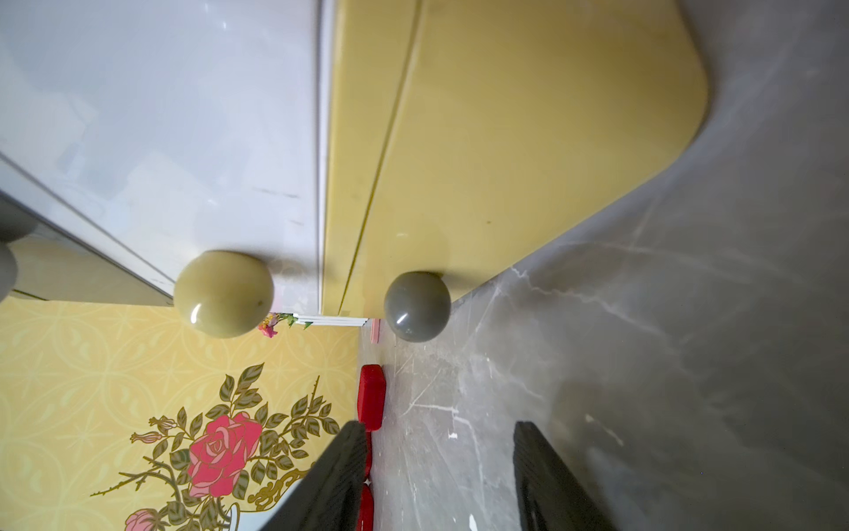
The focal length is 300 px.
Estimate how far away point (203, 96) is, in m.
0.05
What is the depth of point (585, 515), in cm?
6.0
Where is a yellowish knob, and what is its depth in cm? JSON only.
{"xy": [225, 286], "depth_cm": 9.4}
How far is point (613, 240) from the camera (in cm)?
8.3
